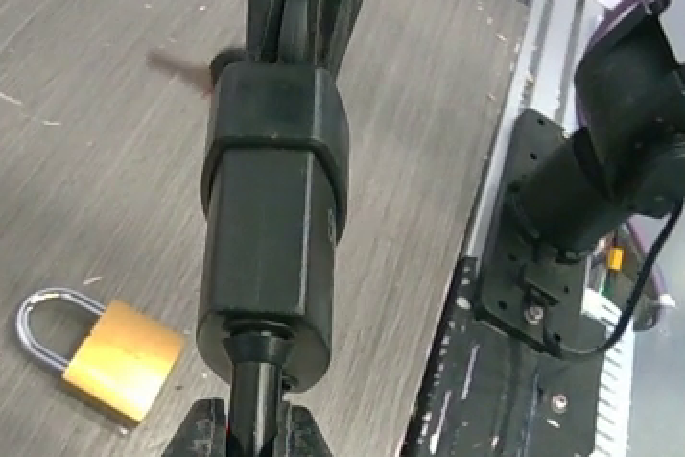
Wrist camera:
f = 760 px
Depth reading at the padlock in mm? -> 327 millimetres
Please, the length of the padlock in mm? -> 74 millimetres
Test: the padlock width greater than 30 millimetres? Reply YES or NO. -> YES
